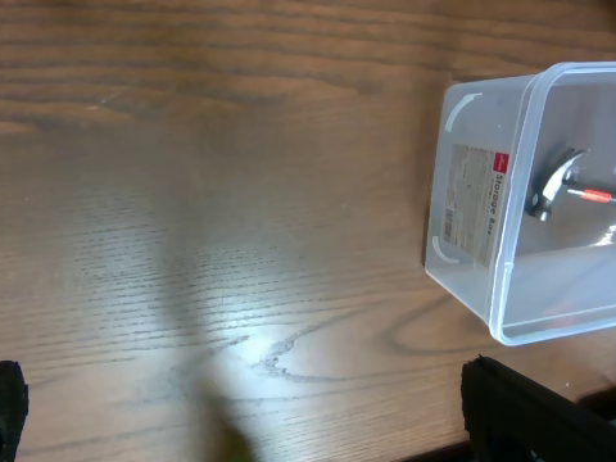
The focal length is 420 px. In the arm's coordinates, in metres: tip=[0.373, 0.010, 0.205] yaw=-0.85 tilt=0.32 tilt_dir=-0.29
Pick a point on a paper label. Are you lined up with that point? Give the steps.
Paper label: pixel (476, 186)
Where the gripper would land: (177, 194)
Gap right in the picture ≈ 0.201 m
Gap up in the picture ≈ 0.009 m
Picture right, in the arm's axes = (cos(yaw), sin(yaw)) = (cos(-0.85), sin(-0.85)) = (0.660, -0.751)
Picture up, in the arm's axes = (-sin(yaw), cos(yaw)) = (0.751, 0.660)
Move = gap right · picture right + gap up · picture up = 0.201 · (0.660, -0.751) + 0.009 · (0.751, 0.660) = (0.139, -0.145) m
New position = tip + move = (0.373, 0.010) + (0.139, -0.145) = (0.512, -0.135) m
Length of the move = √(0.139² + (-0.145)²) = 0.201 m
Lined up (within 0.02 m)? 0.201 ≥ 0.02, so no
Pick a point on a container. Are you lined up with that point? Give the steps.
Container: pixel (561, 276)
Where the gripper would land: (177, 194)
Gap right in the picture ≈ 0.380 m
Gap up in the picture ≈ -0.101 m
Picture right, in the arm's axes = (cos(yaw), sin(yaw)) = (cos(-0.85), sin(-0.85)) = (0.660, -0.751)
Picture up, in the arm's axes = (-sin(yaw), cos(yaw)) = (0.751, 0.660)
Move = gap right · picture right + gap up · picture up = 0.380 · (0.660, -0.751) + (-0.101) · (0.751, 0.660) = (0.175, -0.352) m
New position = tip + move = (0.373, 0.010) + (0.175, -0.352) = (0.548, -0.342) m
Length of the move = √(0.175² + (-0.352)²) = 0.393 m
Lined up (within 0.02 m)? 0.393 ≥ 0.02, so no
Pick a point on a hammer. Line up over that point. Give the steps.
Hammer: pixel (558, 177)
Where the gripper would land: (177, 194)
Gap right in the picture ≈ 0.338 m
Gap up in the picture ≈ 0.003 m
Picture right, in the arm's axes = (cos(yaw), sin(yaw)) = (cos(-0.85), sin(-0.85)) = (0.660, -0.751)
Picture up, in the arm's axes = (-sin(yaw), cos(yaw)) = (0.751, 0.660)
Move = gap right · picture right + gap up · picture up = 0.338 · (0.660, -0.751) + 0.003 · (0.751, 0.660) = (0.225, -0.252) m
New position = tip + move = (0.373, 0.010) + (0.225, -0.252) = (0.598, -0.242) m
Length of the move = √(0.225² + (-0.252)²) = 0.338 m
Lined up to begin with (within 0.02 m)? 0.338 ≥ 0.02, so no
